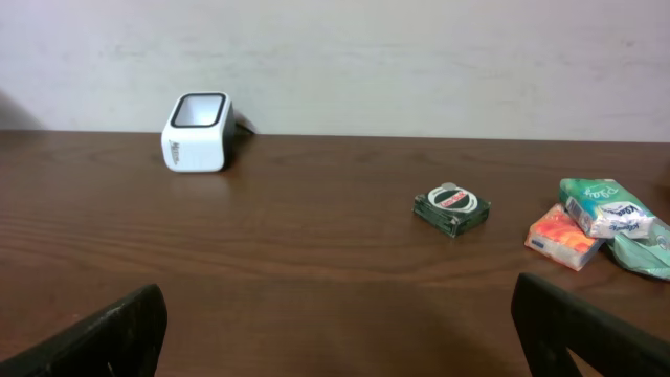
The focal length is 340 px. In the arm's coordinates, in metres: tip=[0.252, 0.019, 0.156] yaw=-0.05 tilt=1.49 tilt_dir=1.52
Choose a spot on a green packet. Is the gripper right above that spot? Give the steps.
Green packet: at (641, 254)
Where the gripper would land: below the picture
Offset right in the picture ≈ 0.287 m
Offset up in the picture ≈ 0.181 m
Picture right, in the arm's axes = (cos(yaw), sin(yaw)) = (cos(-0.05), sin(-0.05)) = (0.999, -0.050)
Picture up, in the arm's axes = (-sin(yaw), cos(yaw)) = (0.050, 0.999)
Move = offset right × picture right + offset up × picture up = 0.287 × (0.999, -0.050) + 0.181 × (0.050, 0.999) = (0.296, 0.166) m
Goal = tip + move = (0.252, 0.019) + (0.296, 0.166) = (0.548, 0.185) m
Length of the move = √(0.296² + 0.166²) = 0.339 m
Lined up (within 0.02 m)? 0.339 ≥ 0.02, so no
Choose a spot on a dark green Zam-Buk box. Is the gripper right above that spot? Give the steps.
Dark green Zam-Buk box: at (450, 207)
Where the gripper would land: below the picture
Offset right in the picture ≈ 0.131 m
Offset up in the picture ≈ 0.259 m
Picture right, in the arm's axes = (cos(yaw), sin(yaw)) = (cos(-0.05), sin(-0.05)) = (0.999, -0.050)
Picture up, in the arm's axes = (-sin(yaw), cos(yaw)) = (0.050, 0.999)
Move = offset right × picture right + offset up × picture up = 0.131 × (0.999, -0.050) + 0.259 × (0.050, 0.999) = (0.144, 0.252) m
Goal = tip + move = (0.252, 0.019) + (0.144, 0.252) = (0.396, 0.271) m
Length of the move = √(0.144² + 0.252²) = 0.290 m
Lined up (within 0.02 m)? 0.290 ≥ 0.02, so no
